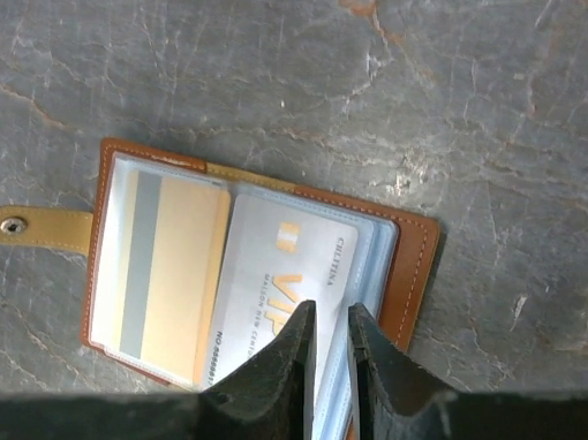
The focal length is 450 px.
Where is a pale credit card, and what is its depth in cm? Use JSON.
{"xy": [288, 257], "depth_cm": 17.2}
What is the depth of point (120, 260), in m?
0.206
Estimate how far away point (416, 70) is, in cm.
15.5
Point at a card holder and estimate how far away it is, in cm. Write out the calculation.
Location: (202, 195)
Opposite edges: (179, 383), (258, 175)
Size in the image = √((258 - 179)² + (383 - 175)²) = 222 px
Actual size ≈ 9.8 cm
Depth = focal length · actual size / size in the image = 450 · 9.8 / 222 = 19.9 cm
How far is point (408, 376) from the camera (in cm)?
8.6
